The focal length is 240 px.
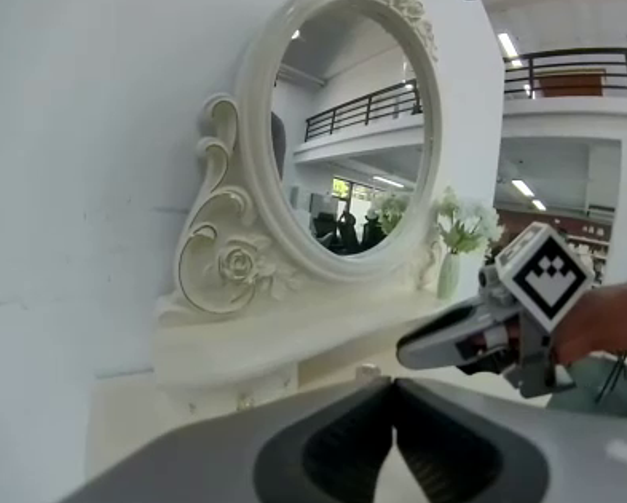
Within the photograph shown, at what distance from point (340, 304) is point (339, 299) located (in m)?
0.012

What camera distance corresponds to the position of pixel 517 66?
2195mm

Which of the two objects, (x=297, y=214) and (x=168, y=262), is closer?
(x=168, y=262)

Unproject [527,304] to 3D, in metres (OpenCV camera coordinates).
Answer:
(0.163, 0.042, 0.136)

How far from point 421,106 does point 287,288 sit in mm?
591

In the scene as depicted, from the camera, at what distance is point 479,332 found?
0.168 meters

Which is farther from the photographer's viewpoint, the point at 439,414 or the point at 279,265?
the point at 279,265

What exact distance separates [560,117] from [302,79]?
343.7 cm

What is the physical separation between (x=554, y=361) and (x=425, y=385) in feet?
0.615

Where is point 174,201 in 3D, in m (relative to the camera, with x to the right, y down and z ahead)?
(-0.201, -0.069, 0.341)

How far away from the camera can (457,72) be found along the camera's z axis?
0.575m

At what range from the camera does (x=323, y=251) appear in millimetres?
454

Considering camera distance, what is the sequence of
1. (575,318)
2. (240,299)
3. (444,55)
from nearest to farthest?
(575,318) < (240,299) < (444,55)

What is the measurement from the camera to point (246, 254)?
0.382 meters

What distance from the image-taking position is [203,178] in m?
0.341

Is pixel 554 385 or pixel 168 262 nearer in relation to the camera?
pixel 554 385

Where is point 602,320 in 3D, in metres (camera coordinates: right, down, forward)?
(0.265, 0.068, 0.116)

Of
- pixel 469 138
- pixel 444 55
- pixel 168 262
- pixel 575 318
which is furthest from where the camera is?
pixel 469 138

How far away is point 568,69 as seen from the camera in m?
1.585

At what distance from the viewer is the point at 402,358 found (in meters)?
0.214

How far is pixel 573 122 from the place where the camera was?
153.8cm

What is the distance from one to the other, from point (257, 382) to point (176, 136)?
0.350 metres

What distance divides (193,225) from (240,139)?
0.448 ft
